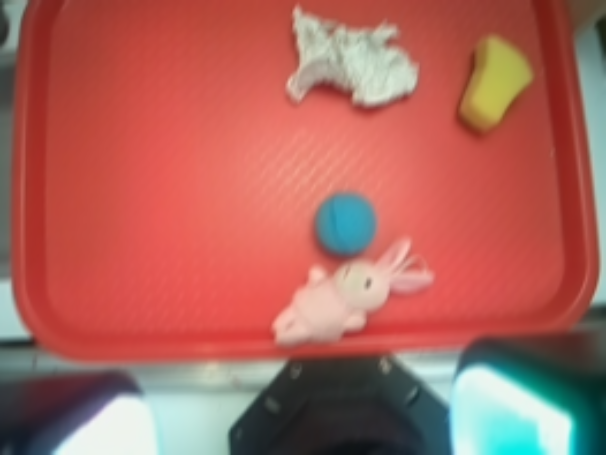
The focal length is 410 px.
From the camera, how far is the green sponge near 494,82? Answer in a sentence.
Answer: I'd estimate 27.2cm.
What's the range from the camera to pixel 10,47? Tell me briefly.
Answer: Roughly 30.3cm from the viewpoint.
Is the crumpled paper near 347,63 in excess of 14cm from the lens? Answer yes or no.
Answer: Yes
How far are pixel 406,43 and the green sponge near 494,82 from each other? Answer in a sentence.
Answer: It comes to 7.3cm.
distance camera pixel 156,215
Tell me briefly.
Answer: Depth: 28.6cm.
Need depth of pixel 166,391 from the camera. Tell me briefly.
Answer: Approximately 27.2cm.
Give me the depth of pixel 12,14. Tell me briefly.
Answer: Around 30.7cm.
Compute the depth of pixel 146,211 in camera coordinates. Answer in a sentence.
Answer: It's 28.6cm away.
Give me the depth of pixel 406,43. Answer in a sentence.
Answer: I'd say 30.3cm.
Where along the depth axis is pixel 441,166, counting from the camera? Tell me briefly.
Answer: Depth: 29.2cm.
